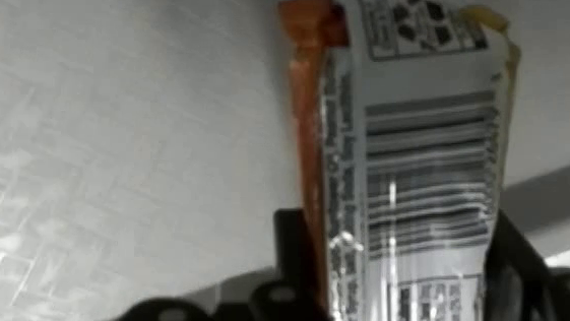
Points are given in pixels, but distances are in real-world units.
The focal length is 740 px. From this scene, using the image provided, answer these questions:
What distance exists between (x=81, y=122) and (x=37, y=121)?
1.1 cm

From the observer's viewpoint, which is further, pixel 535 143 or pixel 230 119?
pixel 535 143

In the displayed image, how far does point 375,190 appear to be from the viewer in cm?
13.9

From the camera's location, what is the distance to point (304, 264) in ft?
0.48

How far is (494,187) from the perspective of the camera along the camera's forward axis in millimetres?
142

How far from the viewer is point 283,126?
208 mm

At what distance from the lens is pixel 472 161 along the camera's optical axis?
13.9 centimetres

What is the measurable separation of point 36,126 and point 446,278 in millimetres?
111

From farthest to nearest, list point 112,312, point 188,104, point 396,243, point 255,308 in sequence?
point 112,312
point 188,104
point 396,243
point 255,308

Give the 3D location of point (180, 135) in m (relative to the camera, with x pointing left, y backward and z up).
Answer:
(0.029, -0.202, 0.007)

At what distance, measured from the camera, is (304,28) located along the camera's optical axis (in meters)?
0.14

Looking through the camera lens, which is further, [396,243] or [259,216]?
[259,216]

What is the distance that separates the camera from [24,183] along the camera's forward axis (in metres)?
0.20

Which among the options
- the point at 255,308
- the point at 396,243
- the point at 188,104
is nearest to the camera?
the point at 255,308

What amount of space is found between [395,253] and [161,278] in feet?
0.32

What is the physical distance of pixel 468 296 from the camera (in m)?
0.15

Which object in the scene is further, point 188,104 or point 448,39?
point 188,104

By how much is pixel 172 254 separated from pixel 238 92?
53 mm

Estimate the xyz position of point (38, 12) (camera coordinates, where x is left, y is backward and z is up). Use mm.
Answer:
(60, -179, 36)

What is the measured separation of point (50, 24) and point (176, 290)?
87mm

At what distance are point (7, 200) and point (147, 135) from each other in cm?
4.2

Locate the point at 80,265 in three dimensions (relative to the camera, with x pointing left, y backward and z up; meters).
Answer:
(0.059, -0.211, -0.030)

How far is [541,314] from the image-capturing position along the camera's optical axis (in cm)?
12.9
